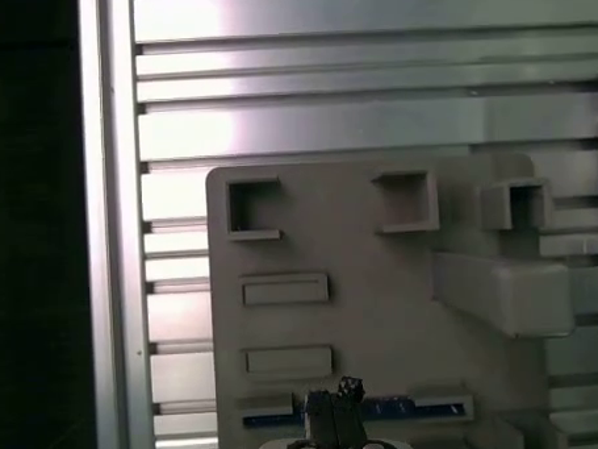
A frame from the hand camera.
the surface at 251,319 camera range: 33.7 cm
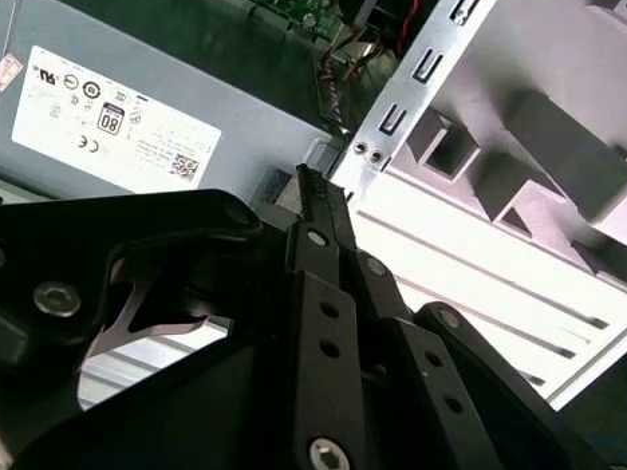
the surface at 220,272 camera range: 10.8 cm
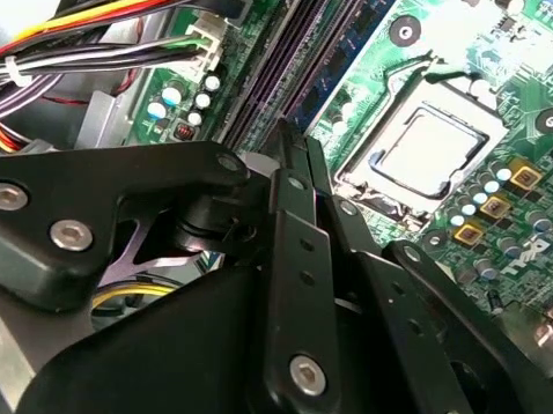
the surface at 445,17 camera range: 17.0 cm
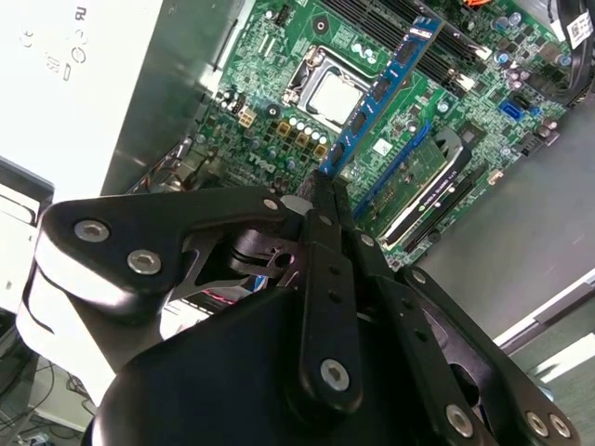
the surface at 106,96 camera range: 16.9 cm
